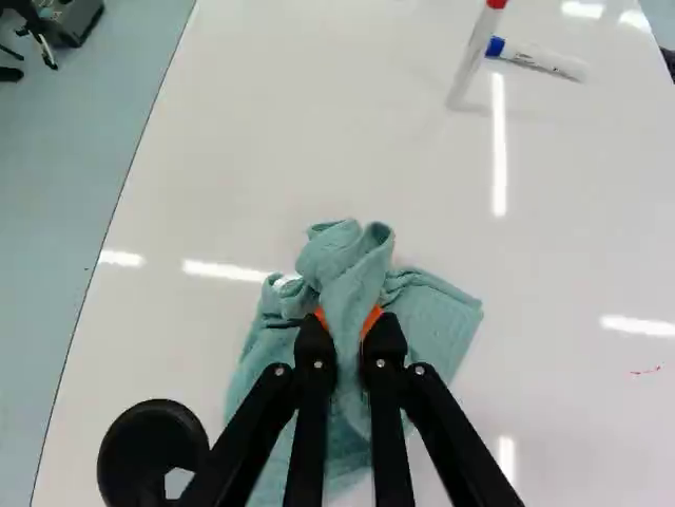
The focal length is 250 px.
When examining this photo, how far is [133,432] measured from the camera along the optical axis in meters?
0.189

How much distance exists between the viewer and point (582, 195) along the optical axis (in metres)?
0.239

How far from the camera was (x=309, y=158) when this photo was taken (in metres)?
0.252

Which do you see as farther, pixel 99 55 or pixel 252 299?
pixel 99 55

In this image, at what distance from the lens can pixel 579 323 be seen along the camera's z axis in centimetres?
20.9

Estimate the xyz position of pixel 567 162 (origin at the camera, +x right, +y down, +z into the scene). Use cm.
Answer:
(22.2, -10.2, 24.8)

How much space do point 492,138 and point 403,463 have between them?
0.290 metres

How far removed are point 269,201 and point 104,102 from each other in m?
1.677

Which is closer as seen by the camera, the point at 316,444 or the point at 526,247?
the point at 316,444

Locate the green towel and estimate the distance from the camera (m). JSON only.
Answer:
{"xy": [434, 305], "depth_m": 0.204}

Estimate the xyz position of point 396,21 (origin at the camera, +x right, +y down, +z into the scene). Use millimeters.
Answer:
(59, -294, 300)

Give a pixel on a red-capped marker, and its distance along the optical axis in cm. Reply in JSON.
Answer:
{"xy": [476, 50], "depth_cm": 20.9}

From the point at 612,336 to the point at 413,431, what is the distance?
18.5 centimetres

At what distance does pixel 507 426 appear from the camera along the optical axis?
190 millimetres

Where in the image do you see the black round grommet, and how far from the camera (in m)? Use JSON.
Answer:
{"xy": [154, 451], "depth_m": 0.186}

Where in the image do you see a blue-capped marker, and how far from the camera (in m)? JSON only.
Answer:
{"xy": [536, 61], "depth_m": 0.273}

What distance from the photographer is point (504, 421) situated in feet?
0.626

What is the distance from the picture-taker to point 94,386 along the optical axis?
200 millimetres

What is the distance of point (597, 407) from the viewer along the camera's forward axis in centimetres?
19.2

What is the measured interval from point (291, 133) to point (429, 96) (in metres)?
0.154

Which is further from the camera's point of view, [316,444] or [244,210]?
[244,210]
